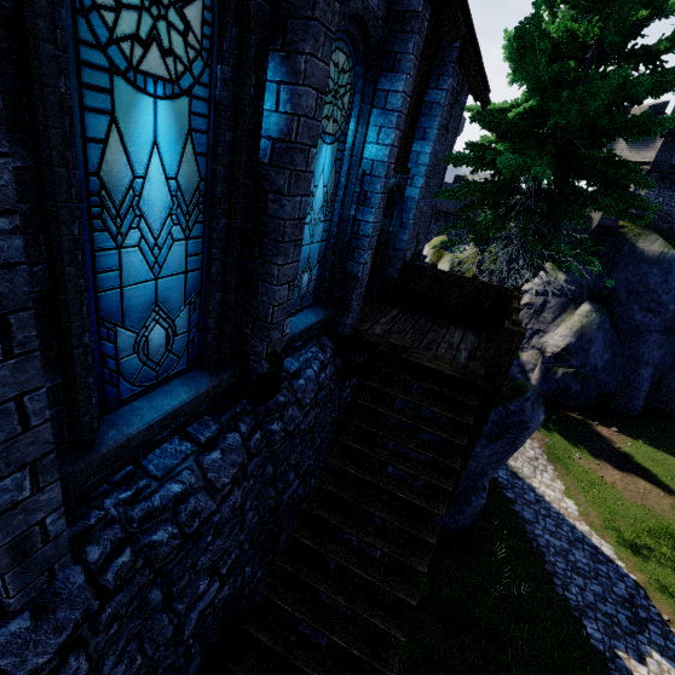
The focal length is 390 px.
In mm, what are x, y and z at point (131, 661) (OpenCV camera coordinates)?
(-2005, 3139, 3603)

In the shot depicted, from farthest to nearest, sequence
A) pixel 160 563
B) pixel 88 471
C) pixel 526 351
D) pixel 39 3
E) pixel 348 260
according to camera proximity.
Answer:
1. pixel 526 351
2. pixel 348 260
3. pixel 160 563
4. pixel 88 471
5. pixel 39 3

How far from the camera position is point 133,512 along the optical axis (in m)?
3.43

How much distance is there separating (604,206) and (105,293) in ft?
34.2

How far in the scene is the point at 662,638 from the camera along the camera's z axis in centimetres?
1202

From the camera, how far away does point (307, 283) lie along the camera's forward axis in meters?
6.30

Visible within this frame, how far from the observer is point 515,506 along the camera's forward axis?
1580 centimetres

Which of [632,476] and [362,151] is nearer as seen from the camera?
[362,151]

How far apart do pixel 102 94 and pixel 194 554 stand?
4.17m

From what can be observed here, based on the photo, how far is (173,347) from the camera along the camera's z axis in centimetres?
381

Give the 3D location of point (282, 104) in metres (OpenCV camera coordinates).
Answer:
(-0.54, -2.23, 3.72)

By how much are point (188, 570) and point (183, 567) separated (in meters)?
0.25

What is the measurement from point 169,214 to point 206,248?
23.3 inches

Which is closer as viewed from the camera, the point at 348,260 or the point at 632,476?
the point at 348,260

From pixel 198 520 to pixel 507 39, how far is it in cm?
1675

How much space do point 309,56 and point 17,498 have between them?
4081 millimetres

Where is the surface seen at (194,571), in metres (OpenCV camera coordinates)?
(-1.60, 2.60, 4.17)

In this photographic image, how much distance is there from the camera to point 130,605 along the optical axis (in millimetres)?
3386

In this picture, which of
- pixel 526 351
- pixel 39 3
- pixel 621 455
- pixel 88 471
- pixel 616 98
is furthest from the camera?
pixel 526 351

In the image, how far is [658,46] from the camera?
9.19 meters

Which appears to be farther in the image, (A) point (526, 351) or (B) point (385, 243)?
(A) point (526, 351)

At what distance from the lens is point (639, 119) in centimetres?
866

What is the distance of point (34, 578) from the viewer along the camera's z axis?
252 centimetres
